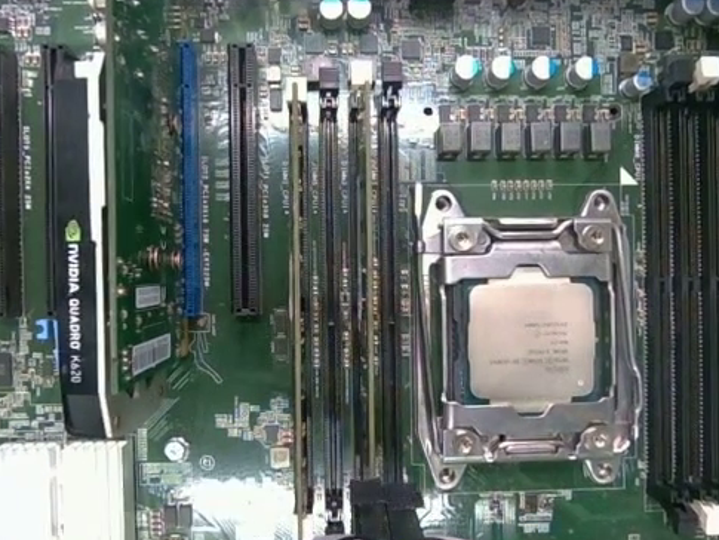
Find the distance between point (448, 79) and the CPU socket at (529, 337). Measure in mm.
93 mm.
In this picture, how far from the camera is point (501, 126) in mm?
200 mm.
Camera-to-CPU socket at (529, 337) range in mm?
199 mm.
